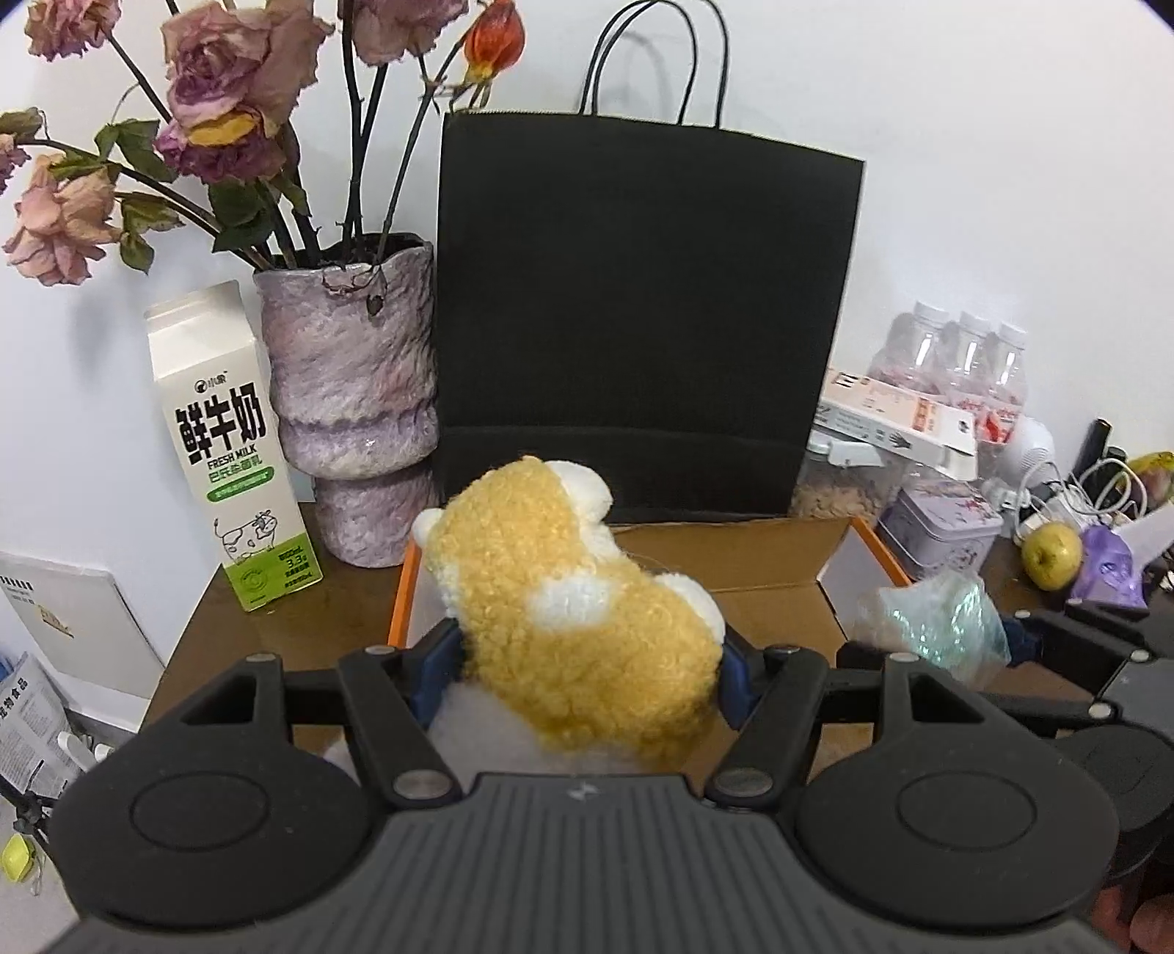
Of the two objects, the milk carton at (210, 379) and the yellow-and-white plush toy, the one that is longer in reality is the milk carton.
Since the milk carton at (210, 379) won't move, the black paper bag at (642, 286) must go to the left in the image to meet it.
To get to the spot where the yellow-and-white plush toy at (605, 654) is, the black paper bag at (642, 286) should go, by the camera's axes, 3.0 centimeters left, 15.4 centimeters down and 19.9 centimeters back.
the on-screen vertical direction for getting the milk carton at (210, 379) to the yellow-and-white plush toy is down
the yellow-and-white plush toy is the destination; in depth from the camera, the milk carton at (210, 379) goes closer
